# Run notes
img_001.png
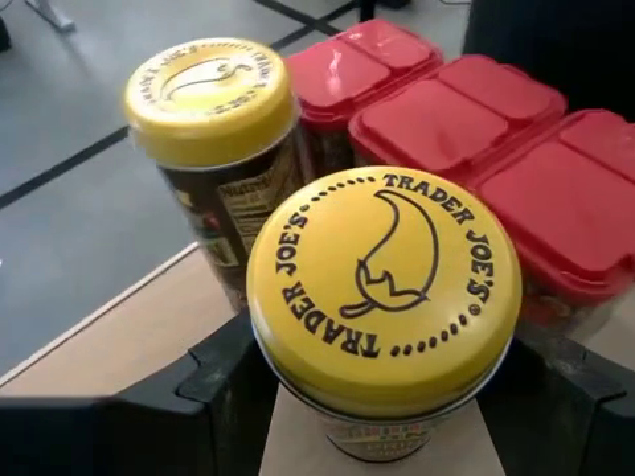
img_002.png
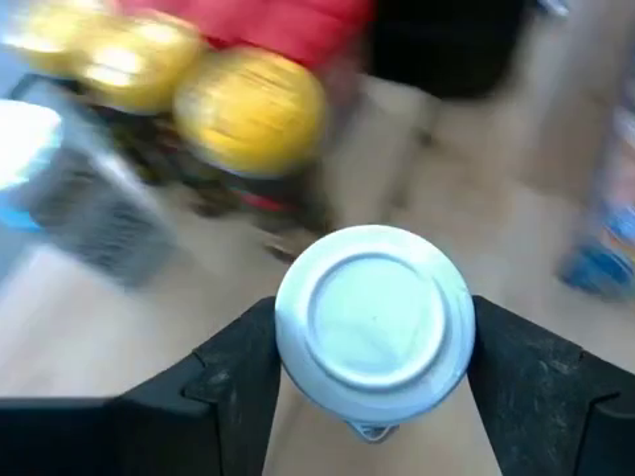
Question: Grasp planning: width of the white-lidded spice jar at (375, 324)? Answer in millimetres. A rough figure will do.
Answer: 46

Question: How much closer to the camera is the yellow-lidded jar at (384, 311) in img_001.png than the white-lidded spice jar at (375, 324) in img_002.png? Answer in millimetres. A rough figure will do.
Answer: 26

